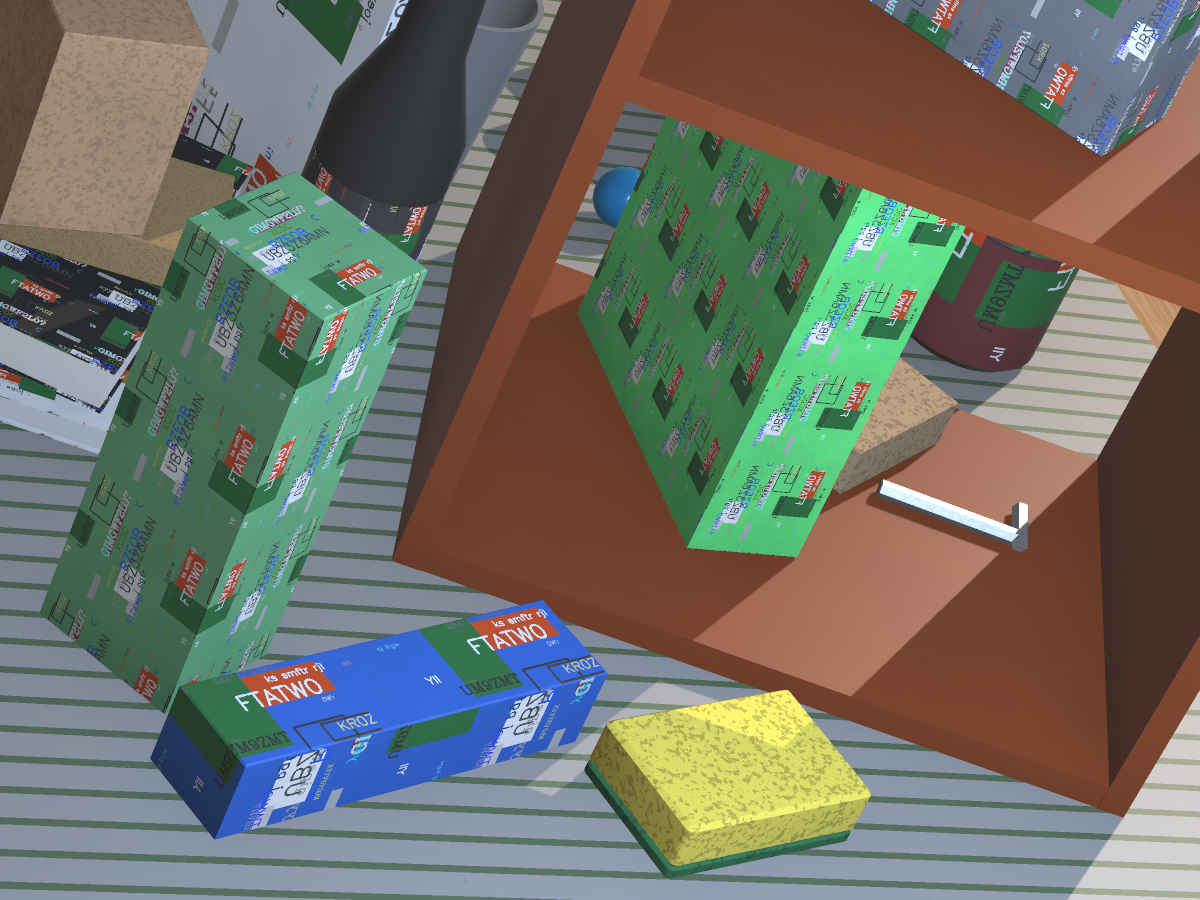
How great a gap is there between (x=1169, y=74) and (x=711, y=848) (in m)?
0.37

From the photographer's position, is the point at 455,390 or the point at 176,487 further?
the point at 455,390

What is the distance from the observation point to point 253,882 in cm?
152.7

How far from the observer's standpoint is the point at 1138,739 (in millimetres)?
1734

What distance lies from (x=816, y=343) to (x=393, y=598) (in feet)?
0.68

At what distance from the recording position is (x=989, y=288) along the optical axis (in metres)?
1.97

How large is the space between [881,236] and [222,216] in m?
0.32

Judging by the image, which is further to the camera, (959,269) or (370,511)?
(959,269)

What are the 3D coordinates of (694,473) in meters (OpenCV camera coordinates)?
(0.041, 0.010, 1.773)

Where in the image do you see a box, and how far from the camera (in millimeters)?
[754, 329], 1736 millimeters

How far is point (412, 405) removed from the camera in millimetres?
1806

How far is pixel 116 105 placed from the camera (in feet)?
5.44

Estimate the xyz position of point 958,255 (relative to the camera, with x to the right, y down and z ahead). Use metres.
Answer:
(0.173, -0.094, 1.968)

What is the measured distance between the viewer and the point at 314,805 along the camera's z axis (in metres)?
1.56

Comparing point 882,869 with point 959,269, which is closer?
point 882,869

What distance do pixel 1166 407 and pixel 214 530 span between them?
0.53m

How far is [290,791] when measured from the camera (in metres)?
1.55

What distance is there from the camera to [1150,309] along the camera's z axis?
3706 mm
